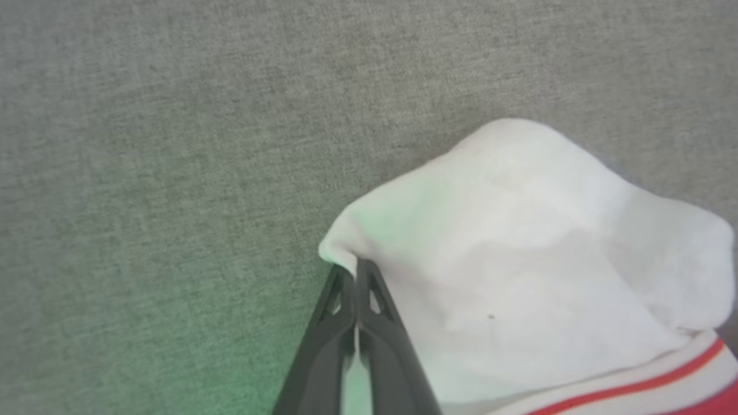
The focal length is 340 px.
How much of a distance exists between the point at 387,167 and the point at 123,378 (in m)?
0.115

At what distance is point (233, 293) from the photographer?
0.112m

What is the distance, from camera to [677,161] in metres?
0.135

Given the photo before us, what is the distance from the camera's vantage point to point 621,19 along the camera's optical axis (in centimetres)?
13.0

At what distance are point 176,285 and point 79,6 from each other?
9.6cm

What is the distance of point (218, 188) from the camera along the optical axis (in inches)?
4.37

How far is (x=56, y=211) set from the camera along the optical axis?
10.5 cm

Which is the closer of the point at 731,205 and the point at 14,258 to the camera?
the point at 14,258

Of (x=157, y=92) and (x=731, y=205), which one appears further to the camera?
(x=731, y=205)

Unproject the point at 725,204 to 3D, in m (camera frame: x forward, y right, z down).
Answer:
(0.138, 0.149, -0.001)

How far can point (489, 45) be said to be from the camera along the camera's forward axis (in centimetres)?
12.3

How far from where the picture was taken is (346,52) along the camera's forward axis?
0.117 m

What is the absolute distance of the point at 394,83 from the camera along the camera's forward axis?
0.119m

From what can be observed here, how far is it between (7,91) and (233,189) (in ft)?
0.264

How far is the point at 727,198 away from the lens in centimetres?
13.8

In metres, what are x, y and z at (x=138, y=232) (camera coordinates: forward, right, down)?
(0.108, -0.075, 0.008)

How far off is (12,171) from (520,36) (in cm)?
18.0

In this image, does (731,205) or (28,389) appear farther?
(731,205)

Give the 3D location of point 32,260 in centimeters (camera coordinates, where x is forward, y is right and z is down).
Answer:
(10.4, -11.0, 1.7)

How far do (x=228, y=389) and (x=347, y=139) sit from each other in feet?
0.311

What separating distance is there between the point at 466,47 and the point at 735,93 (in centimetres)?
12.4
